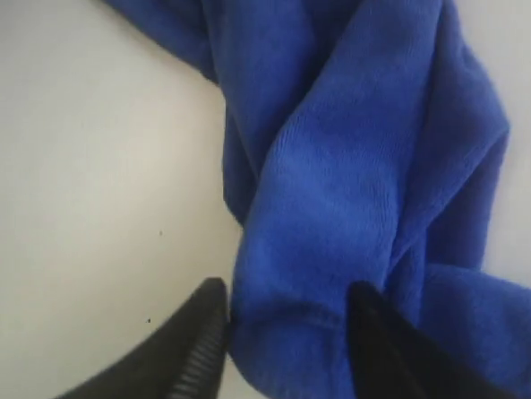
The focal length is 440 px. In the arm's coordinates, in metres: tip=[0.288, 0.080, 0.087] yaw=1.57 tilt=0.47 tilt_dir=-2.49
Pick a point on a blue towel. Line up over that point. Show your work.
Blue towel: at (367, 130)
Where the gripper would land: (301, 297)
Offset right in the image ≈ 0.017 m
Offset up in the image ≈ 0.057 m
Image right, in the arm's axes = (cos(yaw), sin(yaw)) = (cos(1.57), sin(1.57)) = (0.001, 1.000)
Image up, in the arm's axes = (-sin(yaw), cos(yaw)) = (-1.000, 0.001)
Move = offset right × image right + offset up × image up = 0.017 × (0.001, 1.000) + 0.057 × (-1.000, 0.001) = (-0.057, 0.017) m
Target = tip + move = (0.288, 0.080) + (-0.057, 0.017) = (0.231, 0.097) m
Length of the move = √((-0.057)² + 0.017²) = 0.059 m
Lined up before moving (within 0.02 m)? 0.059 ≥ 0.02, so no
